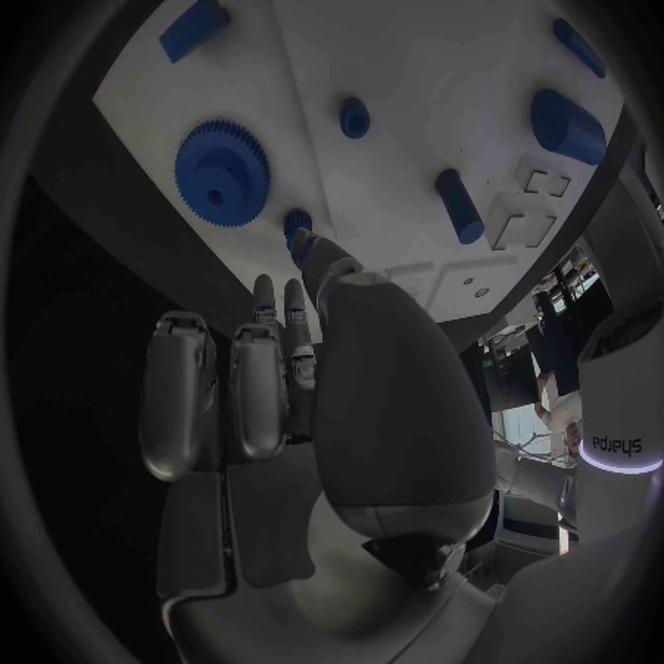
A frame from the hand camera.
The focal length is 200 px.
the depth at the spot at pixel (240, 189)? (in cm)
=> Maybe 9.2 centimeters.
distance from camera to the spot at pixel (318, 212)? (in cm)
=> Roughly 13.8 centimeters.
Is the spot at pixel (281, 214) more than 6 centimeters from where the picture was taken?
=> yes
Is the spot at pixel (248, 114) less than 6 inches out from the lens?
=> yes
